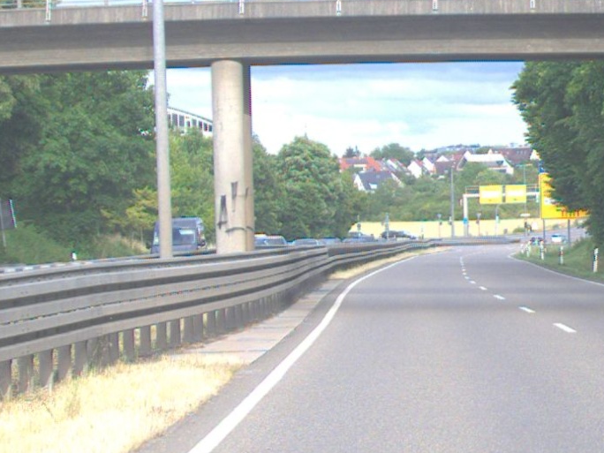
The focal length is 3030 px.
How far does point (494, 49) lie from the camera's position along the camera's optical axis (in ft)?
188

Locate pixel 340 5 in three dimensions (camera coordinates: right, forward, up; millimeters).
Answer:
(710, 56328, 4082)

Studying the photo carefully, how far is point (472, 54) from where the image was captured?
60.2m

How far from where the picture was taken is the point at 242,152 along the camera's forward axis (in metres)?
58.2

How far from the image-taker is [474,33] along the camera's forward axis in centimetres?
5715

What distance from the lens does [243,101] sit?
58.2 meters

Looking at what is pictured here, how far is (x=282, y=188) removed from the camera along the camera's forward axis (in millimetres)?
61045

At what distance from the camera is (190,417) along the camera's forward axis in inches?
912

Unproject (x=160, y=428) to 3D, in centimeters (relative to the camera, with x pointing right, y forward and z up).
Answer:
(-101, 2164, -143)

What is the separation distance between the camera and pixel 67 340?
27716 mm

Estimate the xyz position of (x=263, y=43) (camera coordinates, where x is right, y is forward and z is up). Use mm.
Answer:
(-731, 57832, 3459)

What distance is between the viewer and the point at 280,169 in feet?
200
